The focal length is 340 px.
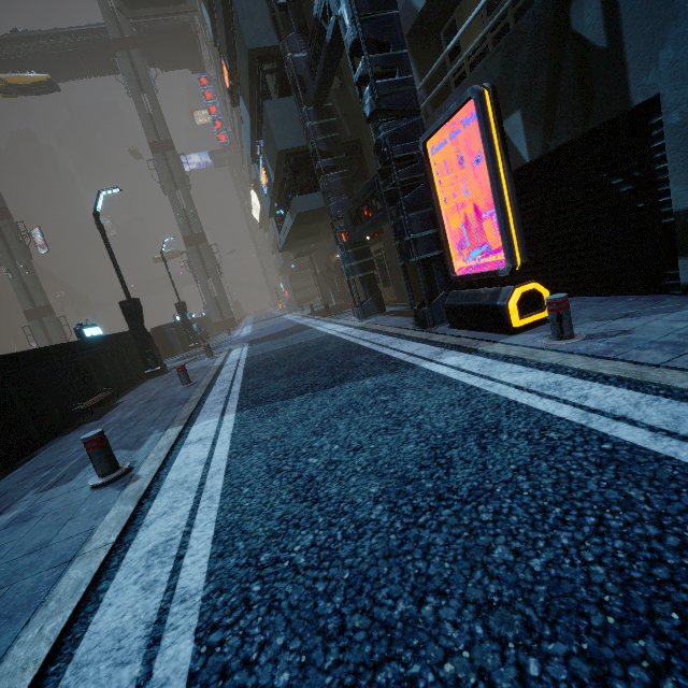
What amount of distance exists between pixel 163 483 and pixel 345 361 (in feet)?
12.2

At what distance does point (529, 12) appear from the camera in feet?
17.2

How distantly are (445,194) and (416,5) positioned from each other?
190 inches

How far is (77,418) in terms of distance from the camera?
850cm

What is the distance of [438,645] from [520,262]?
15.7 feet

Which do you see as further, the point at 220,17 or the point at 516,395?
the point at 220,17

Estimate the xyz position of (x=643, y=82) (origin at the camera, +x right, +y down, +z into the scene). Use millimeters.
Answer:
(3678, -3216, 4227)

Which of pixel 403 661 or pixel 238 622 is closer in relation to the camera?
pixel 403 661

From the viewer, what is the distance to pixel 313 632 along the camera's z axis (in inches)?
62.6

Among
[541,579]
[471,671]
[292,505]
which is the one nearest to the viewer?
[471,671]

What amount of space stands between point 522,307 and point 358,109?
1009 centimetres

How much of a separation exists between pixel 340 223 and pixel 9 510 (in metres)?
14.6

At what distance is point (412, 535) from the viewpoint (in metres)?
1.98

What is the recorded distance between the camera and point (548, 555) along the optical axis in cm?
163

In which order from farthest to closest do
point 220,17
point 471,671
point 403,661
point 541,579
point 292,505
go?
point 220,17 → point 292,505 → point 541,579 → point 403,661 → point 471,671

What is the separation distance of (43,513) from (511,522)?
15.4 ft

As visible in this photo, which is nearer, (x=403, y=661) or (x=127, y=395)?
(x=403, y=661)

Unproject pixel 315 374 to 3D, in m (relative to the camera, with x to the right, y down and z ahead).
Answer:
(-0.52, 0.56, 6.34)

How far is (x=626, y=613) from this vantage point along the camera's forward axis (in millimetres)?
1311

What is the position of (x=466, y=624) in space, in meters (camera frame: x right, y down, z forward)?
(0.51, 1.17, 1.44)

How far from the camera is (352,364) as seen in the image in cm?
625

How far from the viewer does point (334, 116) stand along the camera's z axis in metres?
11.5

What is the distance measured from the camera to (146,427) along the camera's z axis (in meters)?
6.13
